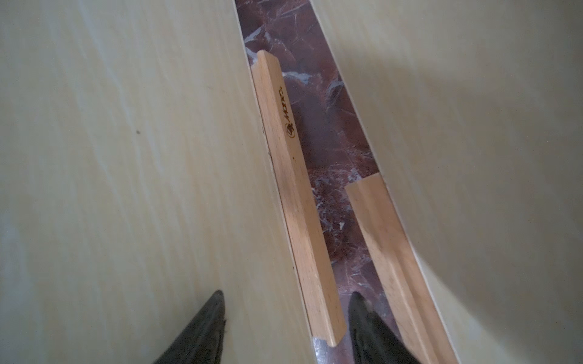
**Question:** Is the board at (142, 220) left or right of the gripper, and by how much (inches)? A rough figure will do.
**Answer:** left by 2

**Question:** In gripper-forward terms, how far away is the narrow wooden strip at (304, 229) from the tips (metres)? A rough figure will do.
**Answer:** 0.04

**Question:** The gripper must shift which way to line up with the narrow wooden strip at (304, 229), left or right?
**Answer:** right

